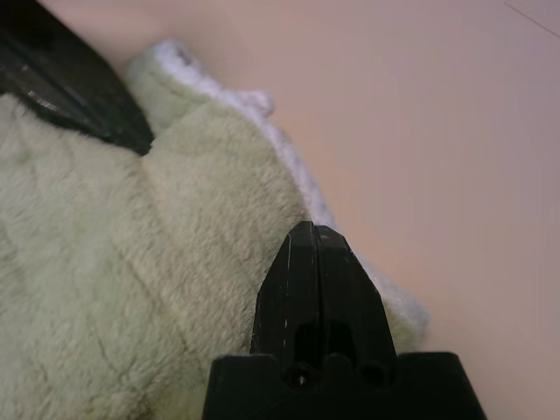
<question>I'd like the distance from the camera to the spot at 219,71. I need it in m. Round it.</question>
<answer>approximately 0.17m</answer>
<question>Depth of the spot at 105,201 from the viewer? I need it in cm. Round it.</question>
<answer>approximately 11cm</answer>
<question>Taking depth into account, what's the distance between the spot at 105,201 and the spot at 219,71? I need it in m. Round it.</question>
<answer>approximately 0.09m</answer>
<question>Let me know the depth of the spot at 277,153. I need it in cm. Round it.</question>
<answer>approximately 13cm</answer>
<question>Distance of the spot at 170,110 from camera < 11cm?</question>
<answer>no</answer>
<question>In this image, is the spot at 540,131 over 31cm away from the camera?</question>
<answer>no</answer>
